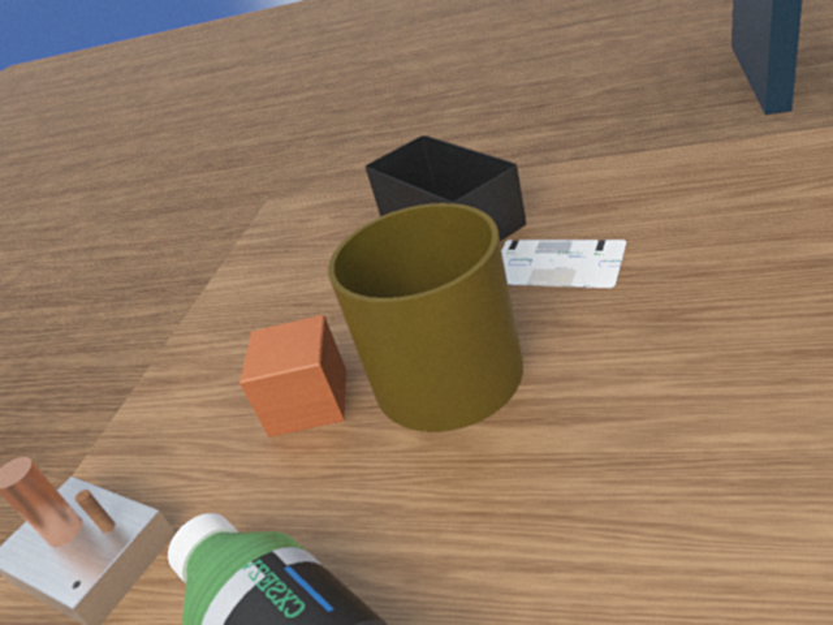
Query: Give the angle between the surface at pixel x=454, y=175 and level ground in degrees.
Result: 90
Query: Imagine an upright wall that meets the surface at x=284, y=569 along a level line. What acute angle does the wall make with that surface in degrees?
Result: 61
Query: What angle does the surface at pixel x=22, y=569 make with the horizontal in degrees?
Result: 1
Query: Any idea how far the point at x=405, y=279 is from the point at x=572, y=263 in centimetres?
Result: 12
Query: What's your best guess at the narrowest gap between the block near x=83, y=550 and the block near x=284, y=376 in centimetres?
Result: 7
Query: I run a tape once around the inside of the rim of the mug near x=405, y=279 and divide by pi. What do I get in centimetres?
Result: 8
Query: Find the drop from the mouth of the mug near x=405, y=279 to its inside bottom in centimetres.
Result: 9
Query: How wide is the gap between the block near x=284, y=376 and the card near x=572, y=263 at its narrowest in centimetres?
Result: 12
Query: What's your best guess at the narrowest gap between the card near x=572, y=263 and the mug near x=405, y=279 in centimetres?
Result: 3
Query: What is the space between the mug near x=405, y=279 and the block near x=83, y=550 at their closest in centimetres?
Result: 13
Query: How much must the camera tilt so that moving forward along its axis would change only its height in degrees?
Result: 54
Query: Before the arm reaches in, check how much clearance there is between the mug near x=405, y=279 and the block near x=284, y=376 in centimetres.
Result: 2
